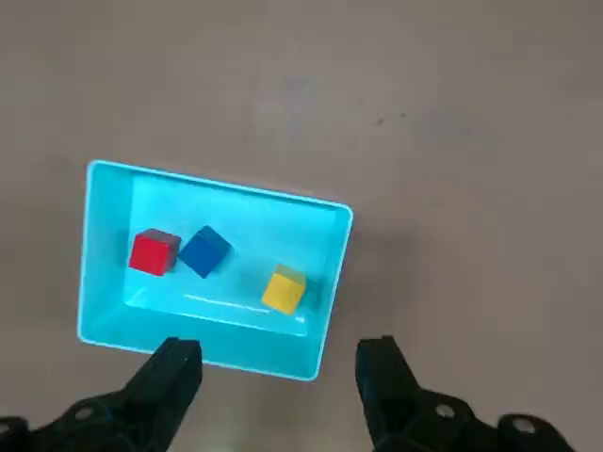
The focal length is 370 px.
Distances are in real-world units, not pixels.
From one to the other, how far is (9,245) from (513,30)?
78.3 cm

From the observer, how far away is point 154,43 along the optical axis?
487 mm

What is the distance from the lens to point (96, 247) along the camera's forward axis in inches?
18.59

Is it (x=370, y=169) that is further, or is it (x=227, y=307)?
(x=227, y=307)

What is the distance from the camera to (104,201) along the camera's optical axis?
466 millimetres

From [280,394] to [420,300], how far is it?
275mm

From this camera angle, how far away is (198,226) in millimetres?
537

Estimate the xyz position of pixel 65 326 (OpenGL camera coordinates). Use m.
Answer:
(-0.381, -0.154, -0.575)

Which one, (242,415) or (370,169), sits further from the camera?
(242,415)

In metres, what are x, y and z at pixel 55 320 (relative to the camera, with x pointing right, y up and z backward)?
(-0.396, -0.144, -0.574)

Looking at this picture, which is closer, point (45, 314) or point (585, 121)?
point (585, 121)

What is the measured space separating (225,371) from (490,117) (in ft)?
1.817

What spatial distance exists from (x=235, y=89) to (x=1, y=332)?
1.753ft

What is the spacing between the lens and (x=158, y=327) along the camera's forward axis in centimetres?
52.9

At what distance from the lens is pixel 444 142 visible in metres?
0.512

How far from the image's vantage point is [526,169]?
1.703ft

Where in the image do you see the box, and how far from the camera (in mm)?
[217,347], 510 mm

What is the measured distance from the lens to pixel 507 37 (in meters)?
0.482
